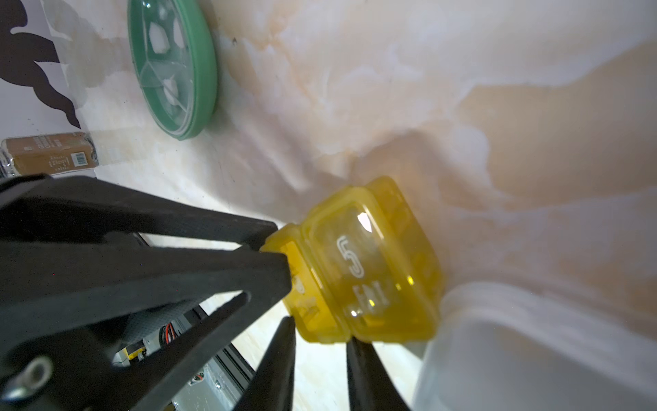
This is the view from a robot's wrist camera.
> Which lies at a shorter distance from the camera: pixel (310, 330) or pixel (422, 143)?
pixel (422, 143)
> If I'm looking through this camera, how far away is pixel (116, 142)?
27.5 cm
> depth of pixel (116, 147)
28.1 cm
